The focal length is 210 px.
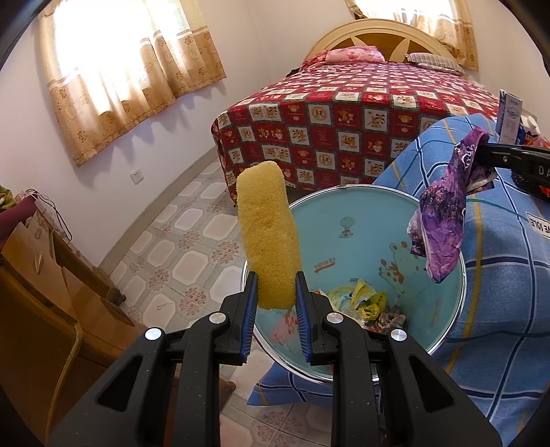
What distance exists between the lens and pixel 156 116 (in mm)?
1264

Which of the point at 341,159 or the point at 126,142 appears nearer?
the point at 341,159

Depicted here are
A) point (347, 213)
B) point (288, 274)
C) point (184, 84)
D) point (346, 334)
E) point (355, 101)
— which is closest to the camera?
point (346, 334)

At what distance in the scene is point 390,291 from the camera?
30.5 cm

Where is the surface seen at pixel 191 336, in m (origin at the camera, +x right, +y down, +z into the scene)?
(-0.030, 0.039, 0.064)

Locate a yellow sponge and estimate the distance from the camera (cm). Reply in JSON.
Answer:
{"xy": [267, 233], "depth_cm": 11.7}

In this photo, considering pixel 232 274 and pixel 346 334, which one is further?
pixel 232 274

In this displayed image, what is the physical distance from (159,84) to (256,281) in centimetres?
165.1

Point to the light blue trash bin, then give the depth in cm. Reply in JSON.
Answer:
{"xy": [347, 206], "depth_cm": 26.7}

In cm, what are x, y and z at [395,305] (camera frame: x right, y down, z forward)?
(19.8, 13.1, 29.0)

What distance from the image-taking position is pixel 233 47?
1.67m

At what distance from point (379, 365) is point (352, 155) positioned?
2.531 ft

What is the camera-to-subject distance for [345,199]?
0.26 meters

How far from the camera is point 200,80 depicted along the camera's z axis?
4.724 ft

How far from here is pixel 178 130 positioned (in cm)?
147.5

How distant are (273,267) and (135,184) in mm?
1562

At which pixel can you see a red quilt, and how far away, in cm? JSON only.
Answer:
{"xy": [361, 113], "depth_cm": 58.3}

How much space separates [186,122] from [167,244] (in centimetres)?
104.0

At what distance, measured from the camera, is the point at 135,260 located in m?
1.18

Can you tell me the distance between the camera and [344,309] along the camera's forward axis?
306mm

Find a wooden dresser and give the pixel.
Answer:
[38,303]
